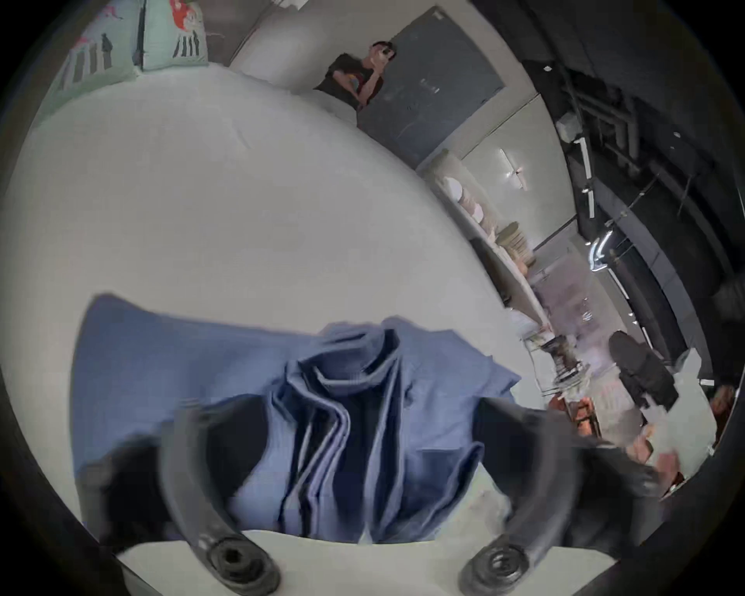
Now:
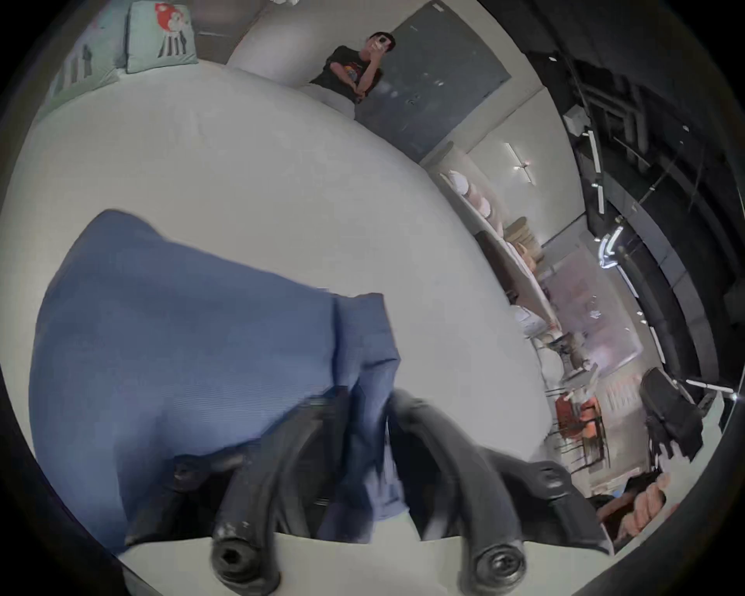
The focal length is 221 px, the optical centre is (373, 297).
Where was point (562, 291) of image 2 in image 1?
[554, 294]
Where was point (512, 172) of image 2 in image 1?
[505, 177]
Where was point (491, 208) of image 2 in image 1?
[483, 213]
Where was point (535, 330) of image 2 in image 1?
[527, 332]
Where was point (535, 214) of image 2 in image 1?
[526, 219]
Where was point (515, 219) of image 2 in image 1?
[507, 224]
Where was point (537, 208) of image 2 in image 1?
[529, 213]
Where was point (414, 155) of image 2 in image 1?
[411, 161]
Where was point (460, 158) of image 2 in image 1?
[455, 164]
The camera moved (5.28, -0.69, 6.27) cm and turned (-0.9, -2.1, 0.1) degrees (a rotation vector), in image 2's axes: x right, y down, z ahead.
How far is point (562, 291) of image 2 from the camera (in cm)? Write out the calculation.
Match in image 1: (554, 294)
Lens distortion: too large to triangulate
Estimated depth ≈ 513.7 cm
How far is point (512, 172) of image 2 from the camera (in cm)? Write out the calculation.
Match in image 1: (505, 177)
Lens distortion: too large to triangulate
Estimated depth ≈ 277.5 cm
